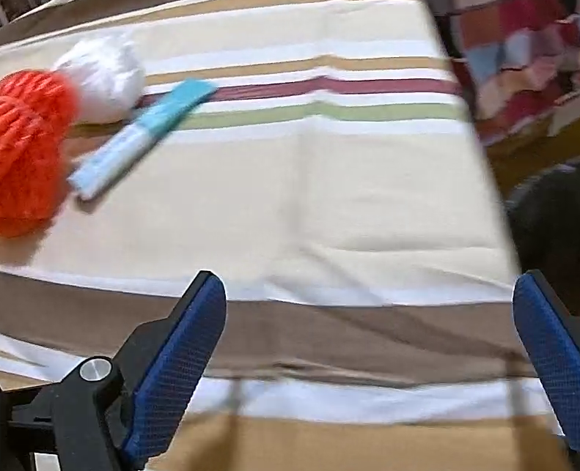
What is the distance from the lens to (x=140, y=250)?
0.18 meters

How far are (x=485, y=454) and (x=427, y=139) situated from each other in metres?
0.13

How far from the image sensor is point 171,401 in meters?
0.09

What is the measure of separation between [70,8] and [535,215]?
16.73 inches

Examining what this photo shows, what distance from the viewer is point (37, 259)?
0.19 metres

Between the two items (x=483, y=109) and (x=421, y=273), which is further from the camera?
(x=483, y=109)

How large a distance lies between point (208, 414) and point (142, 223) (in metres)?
0.09

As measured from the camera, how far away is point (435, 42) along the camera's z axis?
0.762ft

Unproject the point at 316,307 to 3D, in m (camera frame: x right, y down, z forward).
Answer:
(0.008, 0.024, 0.150)

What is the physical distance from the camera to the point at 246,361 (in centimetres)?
14.4

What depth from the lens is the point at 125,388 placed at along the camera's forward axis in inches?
3.30

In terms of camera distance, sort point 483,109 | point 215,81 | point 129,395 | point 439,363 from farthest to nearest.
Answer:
point 483,109
point 215,81
point 439,363
point 129,395

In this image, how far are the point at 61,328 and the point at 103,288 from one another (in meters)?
0.03

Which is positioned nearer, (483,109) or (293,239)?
(293,239)

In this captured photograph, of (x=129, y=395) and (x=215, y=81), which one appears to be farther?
(x=215, y=81)

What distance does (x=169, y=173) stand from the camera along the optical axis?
20.5 centimetres

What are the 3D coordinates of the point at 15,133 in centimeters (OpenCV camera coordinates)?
(-12.6, -3.9, 17.4)

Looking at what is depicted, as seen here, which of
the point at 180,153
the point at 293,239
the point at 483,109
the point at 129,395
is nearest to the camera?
the point at 129,395

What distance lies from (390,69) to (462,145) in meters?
0.06

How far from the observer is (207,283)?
0.392ft

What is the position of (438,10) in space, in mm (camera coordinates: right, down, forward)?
(166, -257, 451)

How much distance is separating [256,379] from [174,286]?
0.05 m

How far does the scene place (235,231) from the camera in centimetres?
17.6
